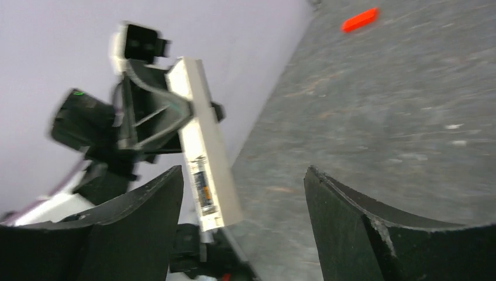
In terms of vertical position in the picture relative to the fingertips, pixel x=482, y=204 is further down.
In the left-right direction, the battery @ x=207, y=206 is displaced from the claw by 1 inch to the left.
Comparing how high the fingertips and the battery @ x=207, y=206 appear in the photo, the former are higher.
